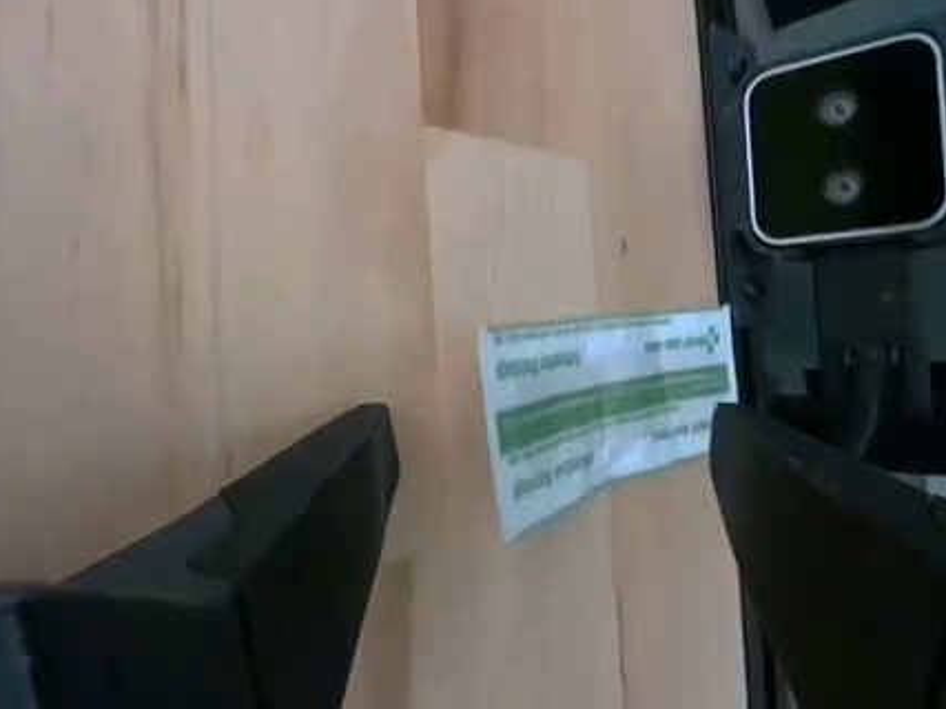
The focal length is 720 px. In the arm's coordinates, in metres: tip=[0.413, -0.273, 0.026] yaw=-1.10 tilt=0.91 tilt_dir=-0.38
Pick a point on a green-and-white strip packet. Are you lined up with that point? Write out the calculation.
Green-and-white strip packet: at (603, 386)
Spot straight below the gripper: (485, 443)
Gap right in the picture ≈ 0.032 m
Gap up in the picture ≈ 0.012 m
Picture right, in the arm's axes = (cos(yaw), sin(yaw)) = (cos(-1.10), sin(-1.10)) = (0.454, -0.891)
Picture up, in the arm's axes = (-sin(yaw), cos(yaw)) = (0.891, 0.454)
Move = gap right × picture right + gap up × picture up = 0.032 × (0.454, -0.891) + 0.012 × (0.891, 0.454) = (0.025, -0.023) m
Goal = tip + move = (0.413, -0.273) + (0.025, -0.023) = (0.438, -0.296) m
Distance to move = √(0.025² + (-0.023)²) = 0.034 m
Lined up (within 0.02 m)? 0.034 ≥ 0.02, so no
